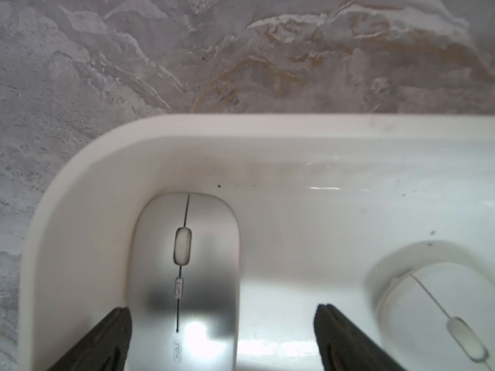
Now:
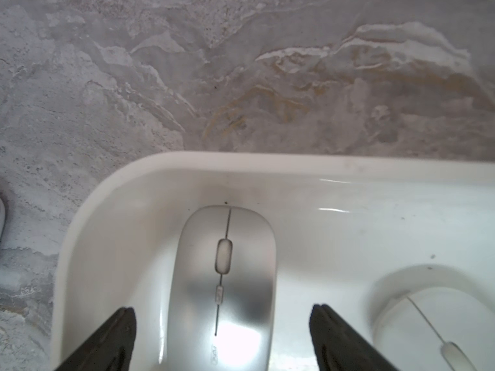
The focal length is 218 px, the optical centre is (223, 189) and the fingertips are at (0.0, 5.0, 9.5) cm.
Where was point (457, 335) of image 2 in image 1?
[462, 311]
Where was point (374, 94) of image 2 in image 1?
[374, 65]
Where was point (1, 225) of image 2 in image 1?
out of view
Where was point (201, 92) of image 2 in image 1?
[188, 64]
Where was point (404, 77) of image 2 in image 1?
[403, 47]
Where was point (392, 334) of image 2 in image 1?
[398, 314]
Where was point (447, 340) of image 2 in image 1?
[453, 316]
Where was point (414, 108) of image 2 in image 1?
[414, 80]
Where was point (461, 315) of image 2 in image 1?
[465, 289]
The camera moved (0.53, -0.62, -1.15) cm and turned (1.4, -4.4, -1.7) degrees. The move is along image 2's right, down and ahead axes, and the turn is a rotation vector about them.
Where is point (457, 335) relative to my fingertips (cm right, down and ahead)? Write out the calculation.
Same point in image 1: (462, 311)
Lens distortion: small
With the camera's turn undone = (462, 311) rotated by (-1.4, 4.4, 1.7) degrees = (502, 338)
Parallax in x = 502 − 457 = 45 px
Pixels from centre = 502 − 223 = 279 px
Depth = (focal length × move right − pixels from centre × move ahead) / parallax = (218 × 0.53 − 279 × (-1.15)) / 45 = (115.54 − (-320.85)) / 45 = 436.39 / 45 = 9.7 cm
Right of the camera ≈ 10.5 cm
Down from the camera ≈ 6.1 cm
From the fingertips = (right, down, depth) − fingertips = (10.5, 6.1, 9.7) − (0.0, 5.0, 9.5) = (10.5, 1.1, 0.2) cm
If I closed now, would that point be between the fingertips? no
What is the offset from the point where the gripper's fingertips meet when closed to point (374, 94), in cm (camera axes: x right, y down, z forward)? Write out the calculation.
Same point in image 1: (374, 65)
Lens distortion: small
With the camera's turn undone = (374, 65) rotated by (-1.4, 4.4, 1.7) degrees = (402, 70)
Parallax in x = 402 − 374 = 28 px
Pixels from centre = 402 − 223 = 179 px
Depth = (focal length × move right − pixels from centre × move ahead) / parallax = (218 × 0.53 − 179 × (-1.15)) / 28 = (115.54 − (-205.85)) / 28 = 321.39 / 28 = 11.5 cm
Right of the camera ≈ 8.0 cm
Down from the camera ≈ -4.7 cm
From the fingertips = (right, down, depth) − fingertips = (8.0, -4.7, 11.5) − (0.0, 5.0, 9.5) = (8.0, -9.7, 2.0) cm
If I closed now, would that point be between the fingertips? no
